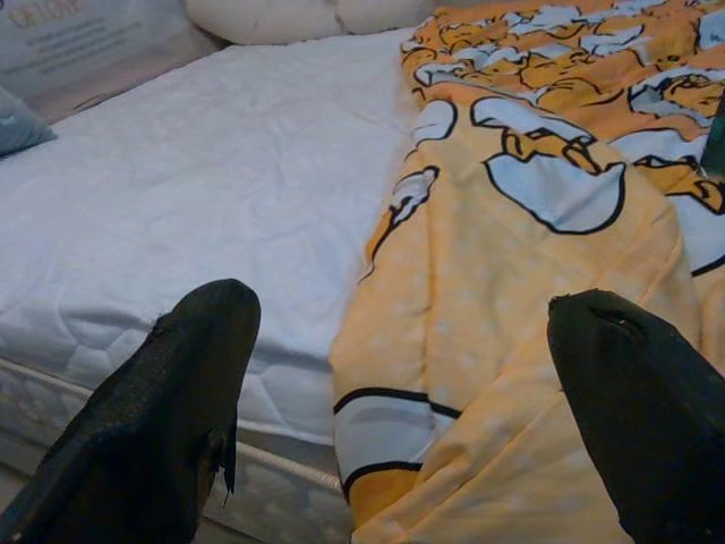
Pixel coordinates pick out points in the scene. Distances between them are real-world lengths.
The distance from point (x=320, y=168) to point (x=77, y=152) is 53.0 cm.
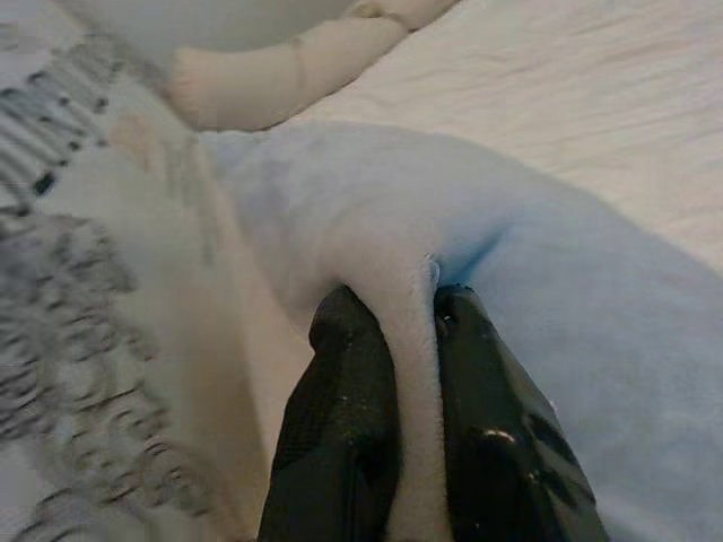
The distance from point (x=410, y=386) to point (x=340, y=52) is 98.3 cm.
